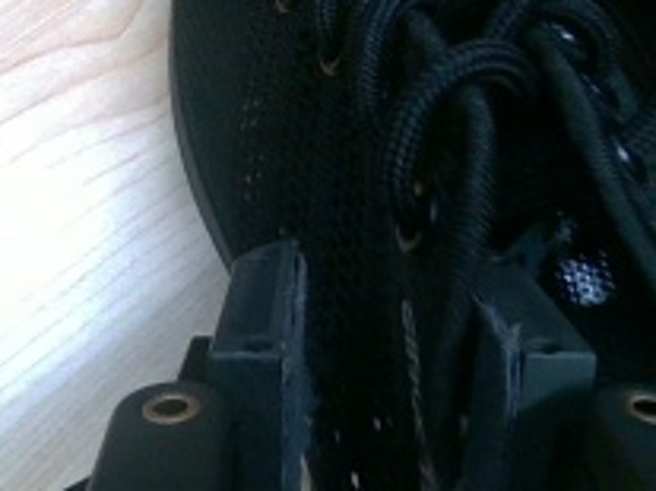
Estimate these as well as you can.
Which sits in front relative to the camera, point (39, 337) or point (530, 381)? Point (530, 381).
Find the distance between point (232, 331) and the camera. About 83 mm.
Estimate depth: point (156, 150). About 196 mm.
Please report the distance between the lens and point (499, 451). About 79 mm.
